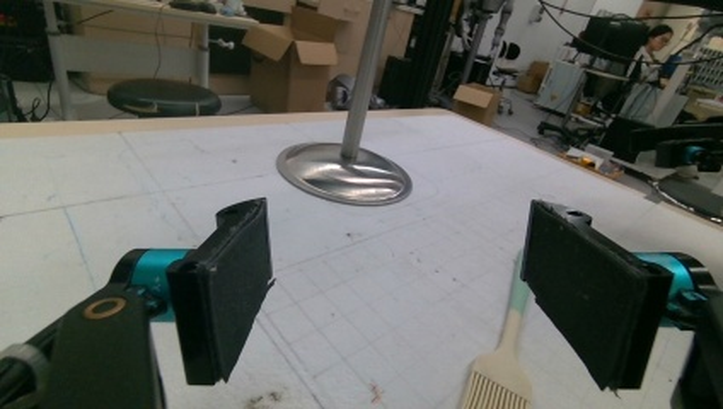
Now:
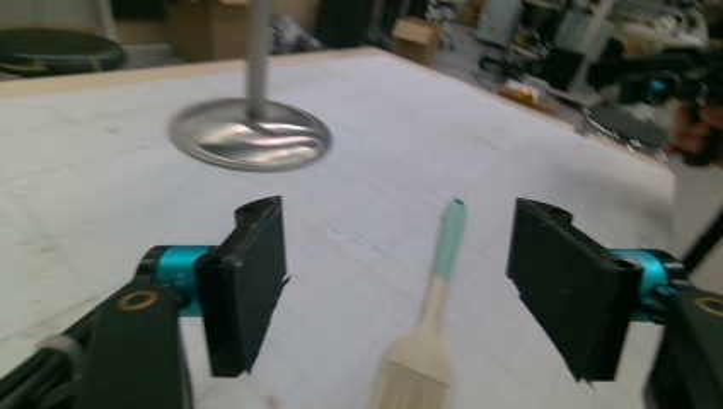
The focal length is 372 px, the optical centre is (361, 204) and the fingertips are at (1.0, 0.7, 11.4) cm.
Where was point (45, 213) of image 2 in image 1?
[192, 219]
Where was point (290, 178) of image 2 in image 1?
[378, 212]
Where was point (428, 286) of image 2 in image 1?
[504, 317]
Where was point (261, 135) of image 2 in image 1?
[352, 174]
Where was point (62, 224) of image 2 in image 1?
[205, 228]
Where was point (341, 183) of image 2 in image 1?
[421, 221]
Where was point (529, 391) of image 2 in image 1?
out of view
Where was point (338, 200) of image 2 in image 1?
[419, 235]
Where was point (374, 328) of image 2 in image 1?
[458, 344]
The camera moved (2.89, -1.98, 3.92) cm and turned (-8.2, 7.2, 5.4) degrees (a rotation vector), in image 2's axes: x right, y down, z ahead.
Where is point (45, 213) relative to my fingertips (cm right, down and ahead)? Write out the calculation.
In image 1: (192, 219)
Lens distortion: small
Without the rotation = (192, 219) rotated by (8.2, -7.2, -5.4) degrees = (131, 184)
Parallax in x = 131 - 45 = 86 px
Pixels from centre = 131 - 361 = -230 px
Depth = (focal length * move right - pixels from centre * move ahead) / parallax = (372 * 2.89 - (-230) * 3.92) / 86 = (1075.08 - (-901.6)) / 86 = 1976.68 / 86 = 23.0 cm
Right of the camera ≈ -19.9 cm
Down from the camera ≈ 0.6 cm
Offset = (right, down, depth) - fingertips = (-19.9, 0.6, 23.0) - (1.0, 0.7, 11.4) = (-20.9, -0.1, 11.6) cm
Between the fingers? no
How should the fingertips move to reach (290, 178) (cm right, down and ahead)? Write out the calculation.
In image 1: (378, 212)
Lens distortion: small
Without the rotation = (378, 212) rotated by (8.2, -7.2, -5.4) degrees = (329, 159)
Parallax in x = 329 - 290 = 39 px
Pixels from centre = 329 - 361 = -32 px
Depth = (focal length * move right - pixels from centre * move ahead) / parallax = (372 * 2.89 - (-32) * 3.92) / 39 = (1075.08 - (-125.44)) / 39 = 1200.52 / 39 = 30.8 cm
Right of the camera = (x - centre x) * depth / focal length = (290 - 361) * 30.8 / 372 = -5.9 cm
Down from the camera = (y - centre y) * depth / focal length = (178 - 204) * 30.8 / 372 = -2.2 cm
Offset = (right, down, depth) - fingertips = (-5.9, -2.2, 30.8) - (1.0, 0.7, 11.4) = (-6.9, -2.9, 19.4) cm
Between the fingers? no
